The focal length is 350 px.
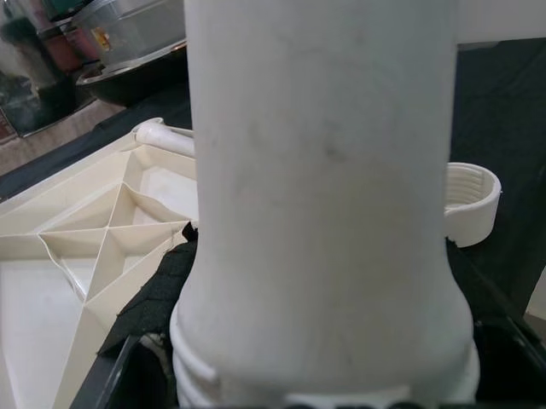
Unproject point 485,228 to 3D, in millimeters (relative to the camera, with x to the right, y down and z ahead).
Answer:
(137, 16, 229)

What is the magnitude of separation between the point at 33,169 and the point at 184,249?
0.73 metres

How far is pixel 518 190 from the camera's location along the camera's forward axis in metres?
0.26

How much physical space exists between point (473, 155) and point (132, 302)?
0.32 meters

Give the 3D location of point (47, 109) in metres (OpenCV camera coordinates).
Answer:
(-0.667, -0.275, 1.009)

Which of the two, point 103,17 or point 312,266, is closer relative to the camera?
point 312,266

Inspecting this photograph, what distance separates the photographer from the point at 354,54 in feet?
0.17

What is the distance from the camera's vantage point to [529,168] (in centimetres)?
27.5

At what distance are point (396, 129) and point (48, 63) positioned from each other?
49.68 inches

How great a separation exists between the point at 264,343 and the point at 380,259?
25 mm

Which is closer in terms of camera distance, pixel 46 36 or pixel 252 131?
pixel 252 131

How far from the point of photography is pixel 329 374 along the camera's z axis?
59 mm

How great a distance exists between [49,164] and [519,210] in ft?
2.43

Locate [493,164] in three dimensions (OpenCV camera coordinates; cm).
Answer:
(18.1, -3.3, 29.0)

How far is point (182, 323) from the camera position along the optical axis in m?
0.07

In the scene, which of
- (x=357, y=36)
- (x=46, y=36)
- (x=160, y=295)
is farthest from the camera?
(x=46, y=36)

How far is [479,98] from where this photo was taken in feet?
1.28

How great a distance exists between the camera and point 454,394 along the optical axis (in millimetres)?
63

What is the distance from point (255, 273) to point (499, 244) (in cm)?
22.9

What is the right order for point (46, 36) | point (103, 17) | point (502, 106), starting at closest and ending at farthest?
1. point (502, 106)
2. point (103, 17)
3. point (46, 36)

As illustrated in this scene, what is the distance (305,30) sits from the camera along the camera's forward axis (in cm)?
5.0

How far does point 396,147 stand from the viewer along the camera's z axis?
55 mm
